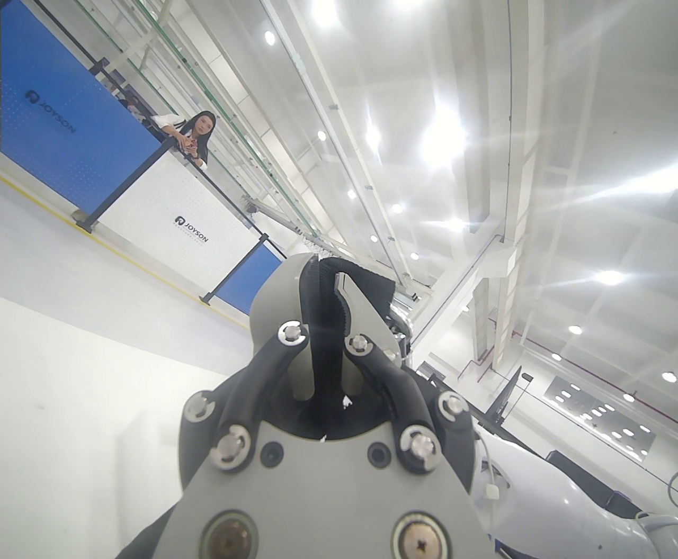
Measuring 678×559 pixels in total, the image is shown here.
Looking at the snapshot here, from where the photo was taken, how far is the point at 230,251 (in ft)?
10.373

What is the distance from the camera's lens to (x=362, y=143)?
5.217 meters

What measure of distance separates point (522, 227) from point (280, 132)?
6063 mm

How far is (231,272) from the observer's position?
10.784 ft

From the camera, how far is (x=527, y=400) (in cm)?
637.2

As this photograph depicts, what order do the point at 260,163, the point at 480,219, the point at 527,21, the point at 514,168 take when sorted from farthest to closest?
the point at 260,163
the point at 480,219
the point at 514,168
the point at 527,21

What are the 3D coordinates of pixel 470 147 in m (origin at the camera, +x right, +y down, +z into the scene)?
(2.276, -2.130, 3.978)

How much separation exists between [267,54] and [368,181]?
327.0 cm

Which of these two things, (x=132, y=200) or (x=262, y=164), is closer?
(x=132, y=200)

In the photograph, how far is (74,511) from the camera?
0.197 m

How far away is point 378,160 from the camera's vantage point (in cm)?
524.0

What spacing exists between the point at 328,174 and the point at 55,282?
20.811 ft

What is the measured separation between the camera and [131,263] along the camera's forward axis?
256.9 centimetres

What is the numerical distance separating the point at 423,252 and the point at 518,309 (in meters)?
2.860

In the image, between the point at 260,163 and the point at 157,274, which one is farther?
the point at 260,163

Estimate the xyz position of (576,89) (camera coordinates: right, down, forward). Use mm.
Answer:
(2935, -2267, 2678)

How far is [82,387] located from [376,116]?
532.2cm

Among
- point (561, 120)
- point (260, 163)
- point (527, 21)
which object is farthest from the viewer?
point (260, 163)

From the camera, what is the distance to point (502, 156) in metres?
3.889

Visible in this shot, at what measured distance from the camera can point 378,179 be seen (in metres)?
5.684

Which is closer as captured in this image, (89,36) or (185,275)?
(185,275)

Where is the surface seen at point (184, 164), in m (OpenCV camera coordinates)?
(-1.456, -1.155, 2.478)

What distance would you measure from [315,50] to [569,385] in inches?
368.67
